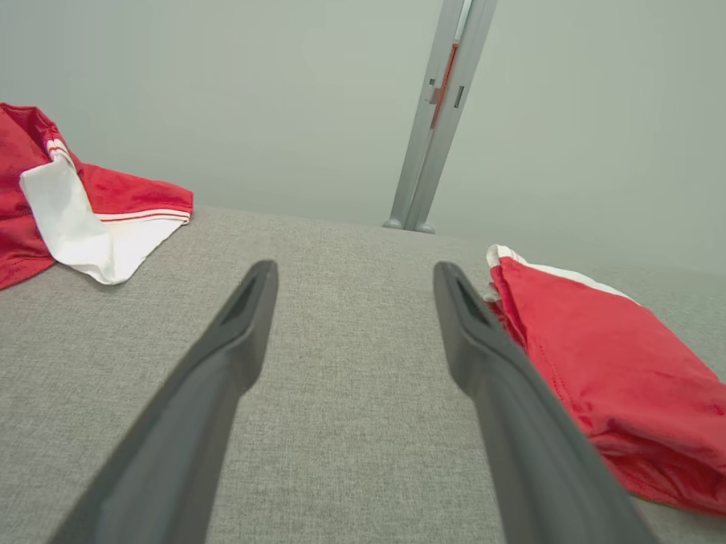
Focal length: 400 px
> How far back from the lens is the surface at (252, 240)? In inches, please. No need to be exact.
14in
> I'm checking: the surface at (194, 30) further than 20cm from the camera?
yes
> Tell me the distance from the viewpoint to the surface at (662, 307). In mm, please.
415mm
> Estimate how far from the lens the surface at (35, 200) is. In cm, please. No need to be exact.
26cm
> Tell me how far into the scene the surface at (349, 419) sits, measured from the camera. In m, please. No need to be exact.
0.23m
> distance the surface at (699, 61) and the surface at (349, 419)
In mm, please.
840mm
